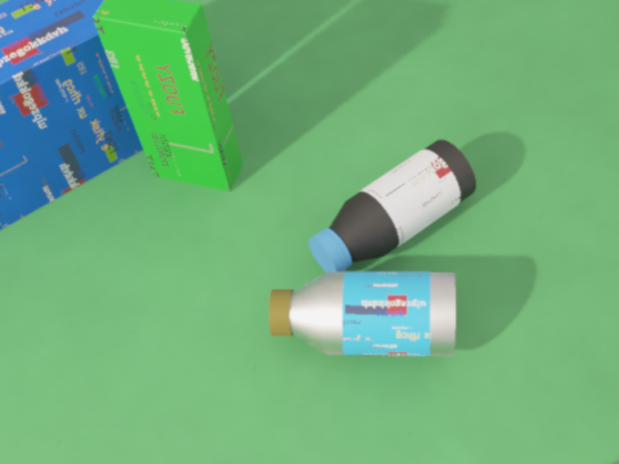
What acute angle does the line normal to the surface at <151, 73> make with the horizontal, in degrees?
0
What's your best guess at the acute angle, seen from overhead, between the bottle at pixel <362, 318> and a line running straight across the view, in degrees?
4
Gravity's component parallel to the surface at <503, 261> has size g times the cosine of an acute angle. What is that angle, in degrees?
90
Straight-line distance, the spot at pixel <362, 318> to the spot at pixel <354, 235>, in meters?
0.070
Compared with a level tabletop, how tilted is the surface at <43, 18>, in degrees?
0
